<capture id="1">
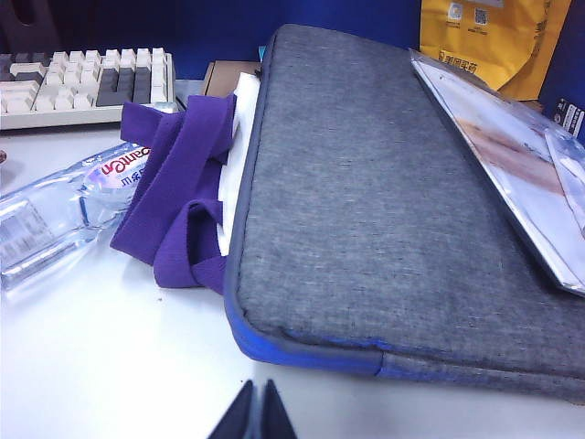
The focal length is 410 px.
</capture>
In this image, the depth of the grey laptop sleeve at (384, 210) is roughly 26.2 cm.
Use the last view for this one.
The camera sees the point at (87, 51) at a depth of 54.0 cm.
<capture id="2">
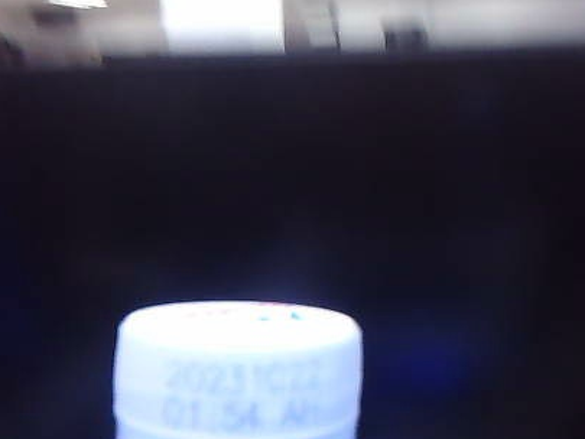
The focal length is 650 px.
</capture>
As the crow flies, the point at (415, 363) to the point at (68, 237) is 27.7 cm.
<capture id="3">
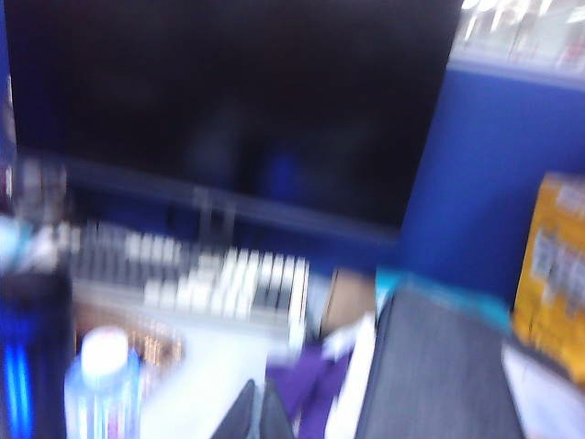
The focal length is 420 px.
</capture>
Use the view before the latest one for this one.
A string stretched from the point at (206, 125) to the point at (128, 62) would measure 7.0 cm.
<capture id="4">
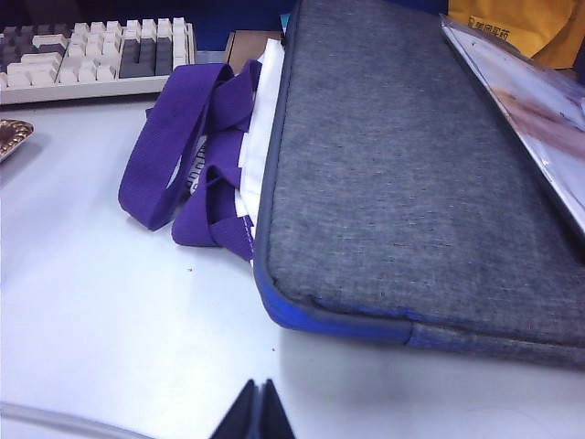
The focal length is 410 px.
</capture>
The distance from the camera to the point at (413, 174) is 26.3 cm.
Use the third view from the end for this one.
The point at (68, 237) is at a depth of 50.8 cm.
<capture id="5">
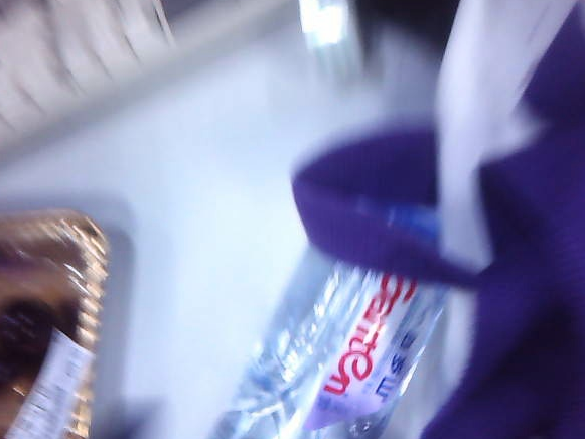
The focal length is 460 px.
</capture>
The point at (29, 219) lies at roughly 25.1 cm from the camera.
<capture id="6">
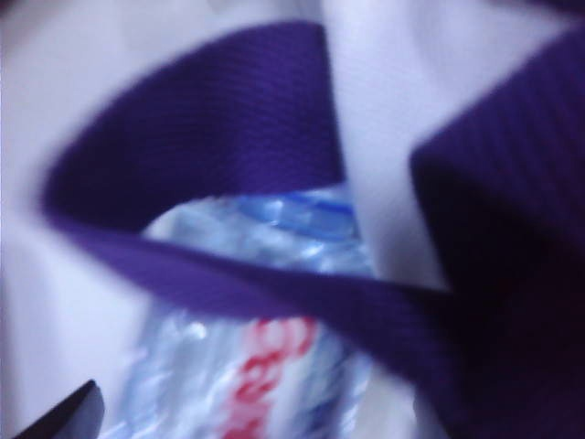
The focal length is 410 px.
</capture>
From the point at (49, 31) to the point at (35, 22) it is 0.8 cm.
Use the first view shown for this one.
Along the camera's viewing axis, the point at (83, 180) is 30.9 cm out.
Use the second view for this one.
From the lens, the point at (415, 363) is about 44.6 cm away.
